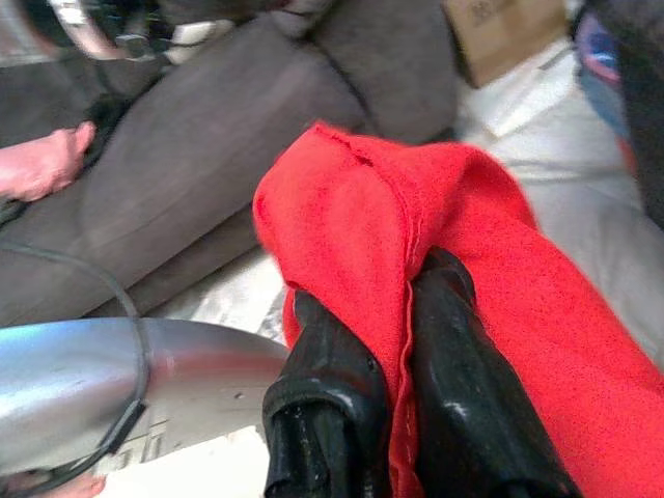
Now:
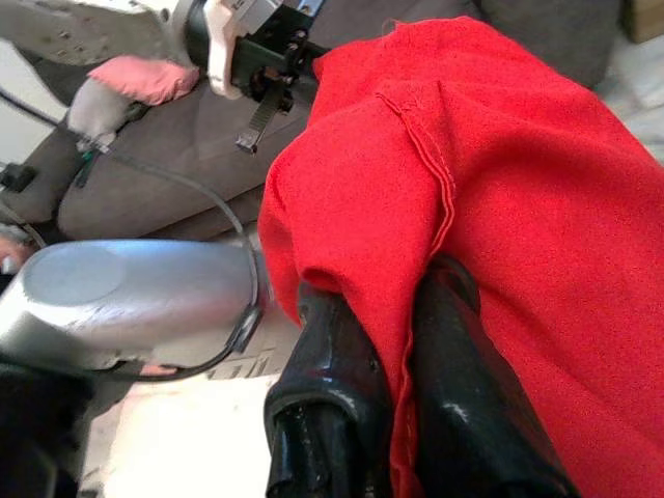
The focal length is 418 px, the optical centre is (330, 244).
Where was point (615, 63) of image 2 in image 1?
[464, 105]
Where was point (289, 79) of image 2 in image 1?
moved
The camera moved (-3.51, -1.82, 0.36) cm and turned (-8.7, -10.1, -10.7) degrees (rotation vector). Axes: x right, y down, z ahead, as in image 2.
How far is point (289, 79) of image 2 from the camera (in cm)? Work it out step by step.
Match in image 1: it moved, so can't triangulate
Depth ≈ 24.3 cm
